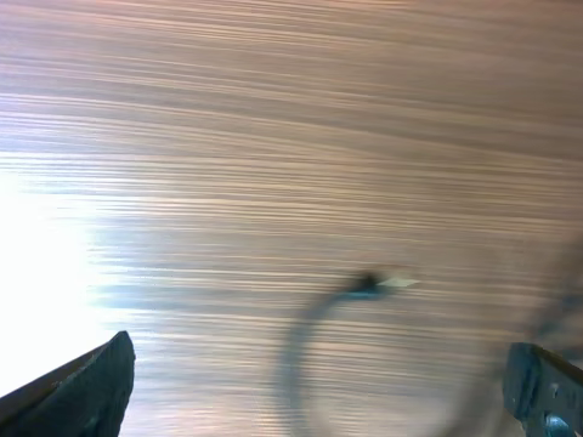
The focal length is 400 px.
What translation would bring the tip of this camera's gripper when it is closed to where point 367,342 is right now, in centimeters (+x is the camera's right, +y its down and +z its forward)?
(3.7, 3.9, 13.6)

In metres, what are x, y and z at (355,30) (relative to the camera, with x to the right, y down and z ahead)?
(0.046, -0.135, 0.279)

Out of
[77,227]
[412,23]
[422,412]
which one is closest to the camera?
[422,412]

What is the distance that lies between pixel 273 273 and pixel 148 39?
182 mm

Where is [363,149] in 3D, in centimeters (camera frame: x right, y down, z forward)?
(4.8, -4.6, 25.8)

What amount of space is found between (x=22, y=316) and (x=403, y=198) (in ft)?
0.774

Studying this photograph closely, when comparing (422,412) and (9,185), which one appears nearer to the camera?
(422,412)

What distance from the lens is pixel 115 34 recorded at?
0.277 m

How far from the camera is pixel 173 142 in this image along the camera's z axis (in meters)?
0.260

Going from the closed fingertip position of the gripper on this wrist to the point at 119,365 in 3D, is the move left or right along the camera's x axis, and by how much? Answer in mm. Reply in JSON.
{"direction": "left", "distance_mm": 46}

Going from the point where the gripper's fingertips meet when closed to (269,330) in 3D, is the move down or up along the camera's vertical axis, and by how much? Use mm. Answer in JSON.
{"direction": "down", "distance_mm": 31}

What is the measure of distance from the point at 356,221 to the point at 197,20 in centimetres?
18.0

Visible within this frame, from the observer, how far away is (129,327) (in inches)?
9.21

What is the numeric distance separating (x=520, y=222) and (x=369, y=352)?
0.131 m

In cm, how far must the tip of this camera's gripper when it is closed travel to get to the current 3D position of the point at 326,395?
14.7

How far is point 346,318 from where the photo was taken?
23.4cm

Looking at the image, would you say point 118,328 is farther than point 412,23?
No

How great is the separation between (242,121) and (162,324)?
0.135 metres

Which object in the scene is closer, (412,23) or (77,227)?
(77,227)

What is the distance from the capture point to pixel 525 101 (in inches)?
10.51

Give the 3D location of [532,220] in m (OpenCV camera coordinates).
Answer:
(0.160, 0.001, 0.247)

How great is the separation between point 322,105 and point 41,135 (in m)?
0.180

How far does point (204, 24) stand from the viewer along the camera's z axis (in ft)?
0.917

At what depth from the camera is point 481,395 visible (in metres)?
0.223

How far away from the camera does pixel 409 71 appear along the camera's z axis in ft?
0.893

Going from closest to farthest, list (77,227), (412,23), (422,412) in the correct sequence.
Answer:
1. (422,412)
2. (77,227)
3. (412,23)

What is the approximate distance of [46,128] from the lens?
10.31 inches
